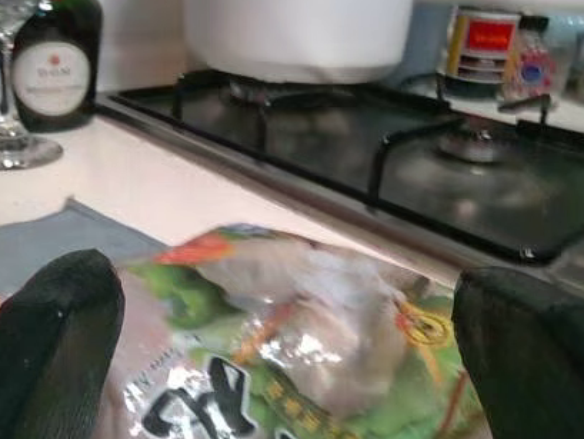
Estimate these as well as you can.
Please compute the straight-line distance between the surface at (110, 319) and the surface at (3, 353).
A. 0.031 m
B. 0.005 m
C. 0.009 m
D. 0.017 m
A.
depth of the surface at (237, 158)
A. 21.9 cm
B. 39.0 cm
B.
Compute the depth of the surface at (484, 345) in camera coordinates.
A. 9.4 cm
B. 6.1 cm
A.
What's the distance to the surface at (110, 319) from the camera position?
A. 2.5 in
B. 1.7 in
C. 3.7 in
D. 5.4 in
C.
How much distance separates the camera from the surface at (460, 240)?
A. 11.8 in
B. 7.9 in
A.
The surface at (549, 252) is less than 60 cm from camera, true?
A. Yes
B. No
A.
